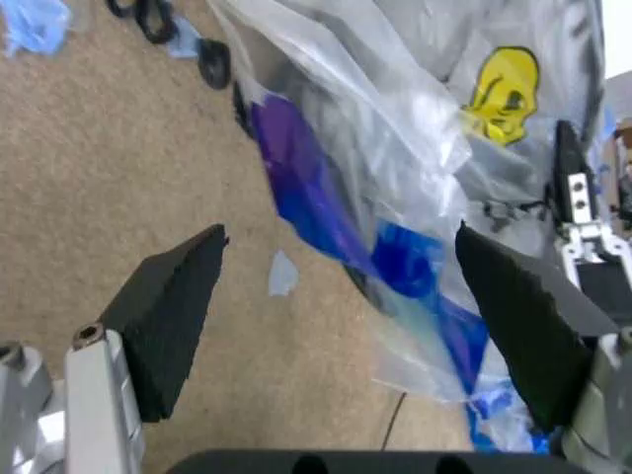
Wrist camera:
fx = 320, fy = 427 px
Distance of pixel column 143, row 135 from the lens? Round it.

16 inches

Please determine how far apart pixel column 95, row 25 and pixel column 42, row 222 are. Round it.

7 inches

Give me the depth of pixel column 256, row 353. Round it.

20 inches

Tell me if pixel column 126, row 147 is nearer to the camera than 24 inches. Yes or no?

yes

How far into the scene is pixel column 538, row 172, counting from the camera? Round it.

10 inches

